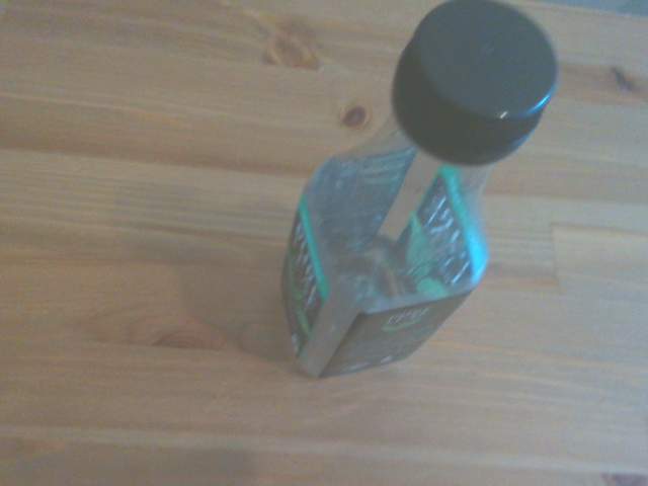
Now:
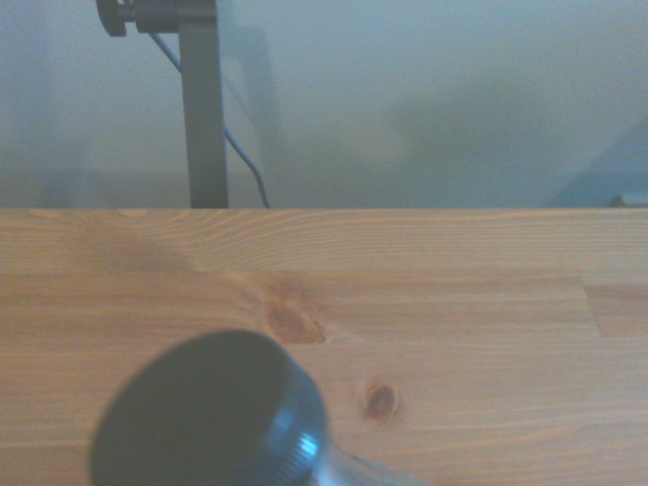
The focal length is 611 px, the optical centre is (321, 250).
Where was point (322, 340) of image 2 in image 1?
[316, 68]
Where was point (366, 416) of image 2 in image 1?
[342, 124]
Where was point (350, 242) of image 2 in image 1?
[349, 2]
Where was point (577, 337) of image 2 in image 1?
hidden
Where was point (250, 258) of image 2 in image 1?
[265, 2]
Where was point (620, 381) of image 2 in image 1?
[548, 129]
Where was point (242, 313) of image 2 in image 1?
[255, 40]
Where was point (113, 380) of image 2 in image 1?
[151, 69]
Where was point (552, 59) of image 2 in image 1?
out of view
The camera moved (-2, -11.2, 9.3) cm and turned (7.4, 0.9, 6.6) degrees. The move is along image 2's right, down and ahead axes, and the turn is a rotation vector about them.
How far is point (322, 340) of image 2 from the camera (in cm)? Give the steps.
In image 1: (316, 68)
Lens distortion: small
Without the rotation = (316, 68) rotated by (-7.4, -0.9, -6.6) degrees = (291, 153)
Shift in y = 153 − 340 = -187 px
Pixels from centre = 153 − 250 = -97 px
Depth = (focal length × move down − pixels from centre × move ahead) ÷ shift = (611 × (-11.2) − (-97) × 9.3) ÷ (-187) = (-6843.2 − (-902.1)) ÷ (-187) = -5941.1 ÷ (-187) = 31.8 cm
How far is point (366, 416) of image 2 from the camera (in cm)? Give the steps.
In image 1: (342, 124)
Lens distortion: small
Without the rotation = (342, 124) rotated by (-7.4, -0.9, -6.6) degrees = (322, 203)
Shift in y = 203 − 416 = -213 px
Pixels from centre = 203 − 250 = -47 px
Depth = (focal length × move down − pixels from centre × move ahead) ÷ shift = (611 × (-11.2) − (-47) × 9.3) ÷ (-213) = (-6843.2 − (-437.1)) ÷ (-213) = -6406.1 ÷ (-213) = 30.1 cm
